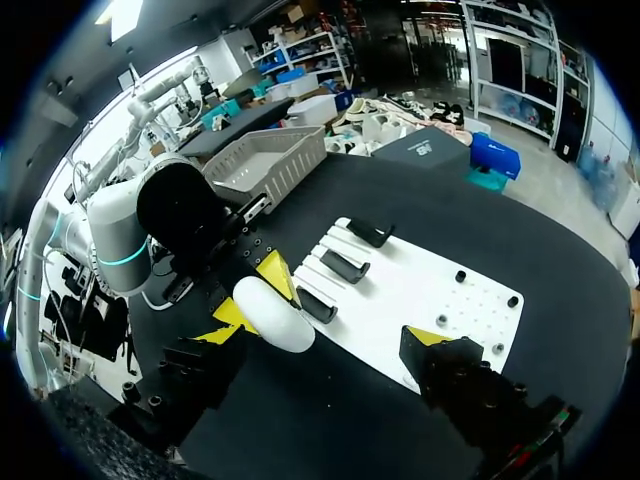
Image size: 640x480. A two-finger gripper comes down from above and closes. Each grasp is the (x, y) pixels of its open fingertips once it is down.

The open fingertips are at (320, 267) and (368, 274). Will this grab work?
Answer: No

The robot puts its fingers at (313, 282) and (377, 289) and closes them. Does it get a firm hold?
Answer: No

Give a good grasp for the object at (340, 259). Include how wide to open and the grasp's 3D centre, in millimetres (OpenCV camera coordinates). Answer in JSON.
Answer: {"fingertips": [[336, 286], [355, 259]], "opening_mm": 43, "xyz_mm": [28, 27, 264]}

